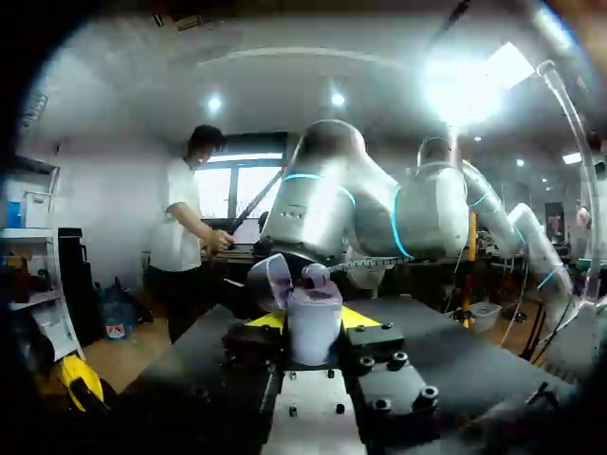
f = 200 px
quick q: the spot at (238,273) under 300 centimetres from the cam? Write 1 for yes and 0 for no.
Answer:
1
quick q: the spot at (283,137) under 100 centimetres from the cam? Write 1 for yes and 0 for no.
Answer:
0
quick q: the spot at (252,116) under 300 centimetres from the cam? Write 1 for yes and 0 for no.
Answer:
1
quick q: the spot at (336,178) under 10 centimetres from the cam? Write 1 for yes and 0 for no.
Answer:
0
